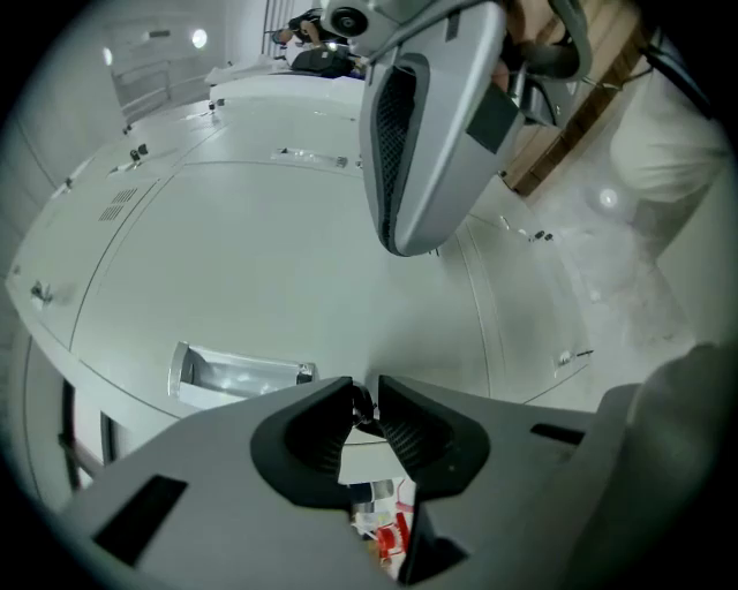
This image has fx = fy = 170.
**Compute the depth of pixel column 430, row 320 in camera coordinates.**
about 16.7 cm

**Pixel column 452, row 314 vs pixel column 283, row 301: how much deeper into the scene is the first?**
about 4.3 cm

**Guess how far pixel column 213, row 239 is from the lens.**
about 13.7 cm

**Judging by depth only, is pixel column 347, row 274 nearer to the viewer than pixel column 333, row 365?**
no

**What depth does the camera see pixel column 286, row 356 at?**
about 11.9 cm

